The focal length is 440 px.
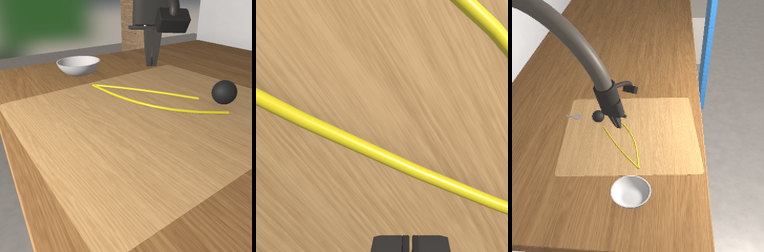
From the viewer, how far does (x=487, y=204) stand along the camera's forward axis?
177 millimetres

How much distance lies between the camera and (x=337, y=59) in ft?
0.482

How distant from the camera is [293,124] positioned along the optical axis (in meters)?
0.161

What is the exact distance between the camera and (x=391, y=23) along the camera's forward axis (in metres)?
0.140

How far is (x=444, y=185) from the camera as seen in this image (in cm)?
17.1

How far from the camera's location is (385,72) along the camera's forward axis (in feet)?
0.492

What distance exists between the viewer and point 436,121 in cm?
16.1
